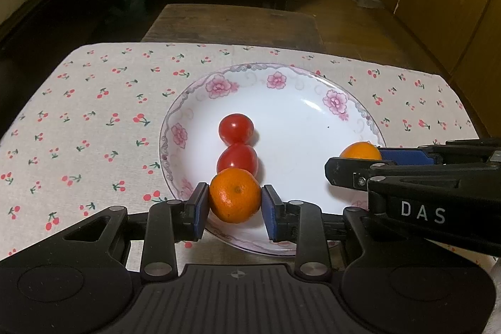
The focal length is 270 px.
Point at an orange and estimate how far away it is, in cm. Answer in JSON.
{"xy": [235, 195], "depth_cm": 14.6}
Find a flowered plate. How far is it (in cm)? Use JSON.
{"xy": [304, 117], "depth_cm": 25.4}
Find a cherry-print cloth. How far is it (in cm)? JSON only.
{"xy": [80, 150], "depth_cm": 22.0}
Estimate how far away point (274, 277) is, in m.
0.058
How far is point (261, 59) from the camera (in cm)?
31.2
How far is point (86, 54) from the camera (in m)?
0.321
